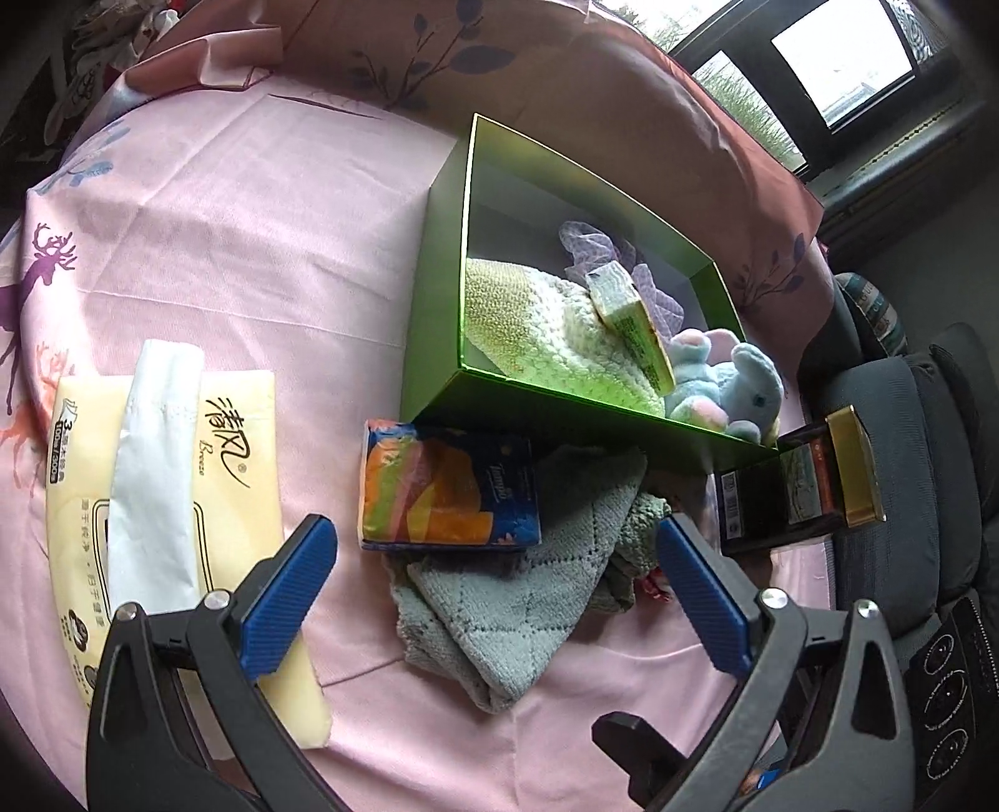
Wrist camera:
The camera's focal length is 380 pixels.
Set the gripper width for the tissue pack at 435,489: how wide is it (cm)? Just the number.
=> 4.9
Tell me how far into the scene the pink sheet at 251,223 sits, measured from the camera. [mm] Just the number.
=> 164
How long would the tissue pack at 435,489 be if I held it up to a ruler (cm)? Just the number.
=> 7.1
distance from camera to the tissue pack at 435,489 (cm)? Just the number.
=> 14.3
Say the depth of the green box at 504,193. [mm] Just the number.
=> 260
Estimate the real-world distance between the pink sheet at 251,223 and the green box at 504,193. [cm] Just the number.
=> 18.3
